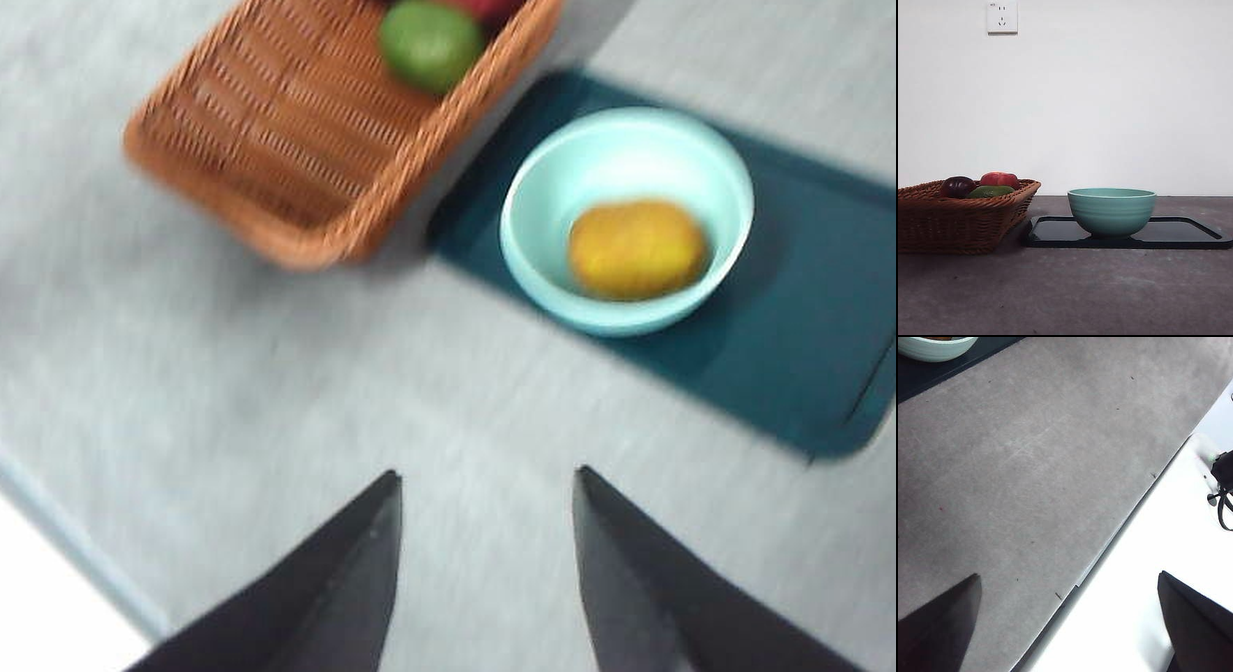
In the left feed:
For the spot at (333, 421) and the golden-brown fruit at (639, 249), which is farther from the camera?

the spot at (333, 421)

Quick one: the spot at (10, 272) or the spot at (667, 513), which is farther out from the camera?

the spot at (10, 272)

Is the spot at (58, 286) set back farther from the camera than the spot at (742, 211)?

yes

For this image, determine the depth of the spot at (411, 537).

approx. 14.6 inches

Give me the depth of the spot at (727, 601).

approx. 3.1 inches

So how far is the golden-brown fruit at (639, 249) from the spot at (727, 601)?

approx. 11.4 inches

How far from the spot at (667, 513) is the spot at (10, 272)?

approx. 18.2 inches

